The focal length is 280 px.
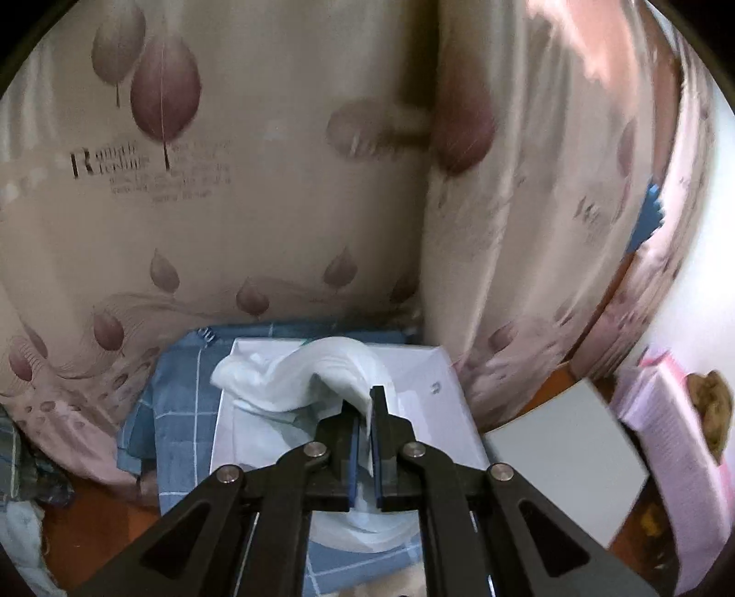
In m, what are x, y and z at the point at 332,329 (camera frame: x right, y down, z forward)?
(-0.056, 0.027, 0.514)

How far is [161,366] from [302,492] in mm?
488

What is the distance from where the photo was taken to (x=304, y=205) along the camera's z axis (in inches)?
13.35

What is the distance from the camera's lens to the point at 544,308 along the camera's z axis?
48.1cm

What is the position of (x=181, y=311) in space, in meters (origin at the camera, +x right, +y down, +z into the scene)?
(-0.318, -0.006, 0.422)

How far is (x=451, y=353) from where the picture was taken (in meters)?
0.403

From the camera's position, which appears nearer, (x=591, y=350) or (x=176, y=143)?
(x=176, y=143)

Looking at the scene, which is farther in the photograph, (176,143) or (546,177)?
(546,177)

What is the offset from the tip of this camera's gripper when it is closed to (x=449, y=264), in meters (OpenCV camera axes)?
(0.103, -0.095, 0.191)

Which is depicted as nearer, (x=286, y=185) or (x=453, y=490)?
(x=453, y=490)

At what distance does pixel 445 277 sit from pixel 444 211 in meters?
0.084

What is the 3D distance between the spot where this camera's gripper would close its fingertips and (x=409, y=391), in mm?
322

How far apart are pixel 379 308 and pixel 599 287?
1.868ft

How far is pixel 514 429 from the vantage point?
1.583ft

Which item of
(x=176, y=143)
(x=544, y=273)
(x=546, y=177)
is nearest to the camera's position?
(x=176, y=143)

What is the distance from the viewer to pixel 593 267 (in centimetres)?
45.4

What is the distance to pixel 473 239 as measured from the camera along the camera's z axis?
280mm

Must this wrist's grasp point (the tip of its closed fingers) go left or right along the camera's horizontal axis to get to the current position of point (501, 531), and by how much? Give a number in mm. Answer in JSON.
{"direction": "right", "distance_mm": 33}

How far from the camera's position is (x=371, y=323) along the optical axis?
1.735ft

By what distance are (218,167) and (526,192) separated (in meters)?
0.399

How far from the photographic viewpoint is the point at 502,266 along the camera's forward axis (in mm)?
395

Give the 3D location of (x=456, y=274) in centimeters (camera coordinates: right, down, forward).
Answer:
(11.1, -4.8, 32.1)

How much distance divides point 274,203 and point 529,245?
0.371 metres

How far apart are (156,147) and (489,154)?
36.1 cm

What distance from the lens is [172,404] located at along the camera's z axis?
0.351 meters

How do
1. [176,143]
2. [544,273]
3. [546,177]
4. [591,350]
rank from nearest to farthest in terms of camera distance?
[176,143]
[546,177]
[544,273]
[591,350]

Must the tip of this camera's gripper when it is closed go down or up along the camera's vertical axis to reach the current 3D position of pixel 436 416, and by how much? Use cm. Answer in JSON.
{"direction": "down", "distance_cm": 11.3}
